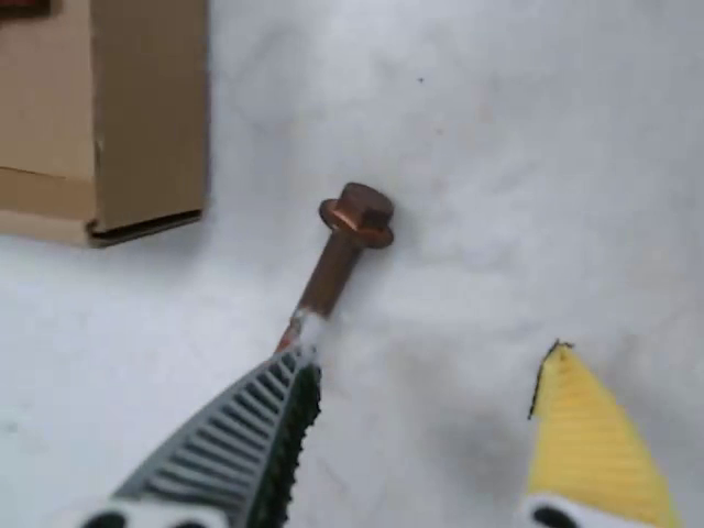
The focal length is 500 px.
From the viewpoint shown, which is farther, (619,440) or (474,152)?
(474,152)

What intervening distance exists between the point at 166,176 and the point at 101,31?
3.7 centimetres

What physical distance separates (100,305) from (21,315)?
0.046 m

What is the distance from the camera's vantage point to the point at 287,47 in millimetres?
133

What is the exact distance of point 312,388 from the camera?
0.117 meters

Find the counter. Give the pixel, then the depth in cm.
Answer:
(528, 132), 12.1 cm

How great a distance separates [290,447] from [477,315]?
6.6 centimetres

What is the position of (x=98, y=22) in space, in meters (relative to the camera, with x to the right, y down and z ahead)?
(-0.054, -0.052, 0.106)

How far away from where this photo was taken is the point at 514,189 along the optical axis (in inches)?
4.94

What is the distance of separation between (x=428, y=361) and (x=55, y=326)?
151 mm

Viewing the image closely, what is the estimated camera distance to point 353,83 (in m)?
0.130

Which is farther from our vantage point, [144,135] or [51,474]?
[51,474]

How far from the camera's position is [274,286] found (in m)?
0.157

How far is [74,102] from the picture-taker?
0.159 m

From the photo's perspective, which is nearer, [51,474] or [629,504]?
[629,504]

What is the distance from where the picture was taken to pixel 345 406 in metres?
0.160

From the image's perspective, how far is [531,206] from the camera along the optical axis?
12.5 cm

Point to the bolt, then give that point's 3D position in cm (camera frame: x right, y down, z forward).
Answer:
(342,248), at (-0.3, -0.5, 13.3)

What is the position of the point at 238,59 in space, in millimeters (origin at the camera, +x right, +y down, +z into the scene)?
(-32, -58, 139)

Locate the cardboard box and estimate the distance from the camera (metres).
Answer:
(132, 132), 0.119 metres
